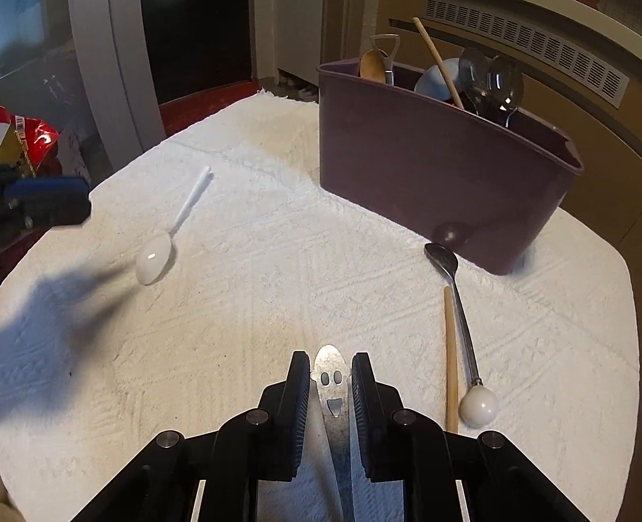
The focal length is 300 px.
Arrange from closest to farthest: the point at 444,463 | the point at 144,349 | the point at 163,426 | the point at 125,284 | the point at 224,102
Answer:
the point at 444,463, the point at 163,426, the point at 144,349, the point at 125,284, the point at 224,102

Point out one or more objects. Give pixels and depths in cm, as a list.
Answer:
- wooden chopstick (450, 355): 15.4 cm
- steel smiley-face spoon (333, 398): 12.8 cm
- table (231, 321): 16.9 cm
- purple utensil bin (437, 163): 17.1 cm

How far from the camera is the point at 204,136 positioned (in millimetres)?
321

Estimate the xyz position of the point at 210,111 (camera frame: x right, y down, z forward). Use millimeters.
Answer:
(-710, -976, 1640)

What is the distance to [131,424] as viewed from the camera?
12.2 centimetres

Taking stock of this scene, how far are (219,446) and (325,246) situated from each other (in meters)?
0.159

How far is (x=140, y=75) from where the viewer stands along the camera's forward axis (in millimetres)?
614

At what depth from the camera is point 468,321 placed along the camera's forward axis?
17.1cm

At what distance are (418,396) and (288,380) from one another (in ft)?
0.273

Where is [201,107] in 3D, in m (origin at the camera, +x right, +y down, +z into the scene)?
(-0.814, -1.065, 1.708)

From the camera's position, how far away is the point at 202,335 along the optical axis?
0.162 m

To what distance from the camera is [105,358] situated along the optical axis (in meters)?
0.146

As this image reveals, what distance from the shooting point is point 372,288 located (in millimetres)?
187

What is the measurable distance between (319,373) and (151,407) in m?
0.099

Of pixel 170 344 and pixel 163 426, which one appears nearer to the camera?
pixel 163 426

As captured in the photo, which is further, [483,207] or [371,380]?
[483,207]

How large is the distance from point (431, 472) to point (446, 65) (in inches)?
9.94

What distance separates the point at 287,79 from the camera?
1.880 m
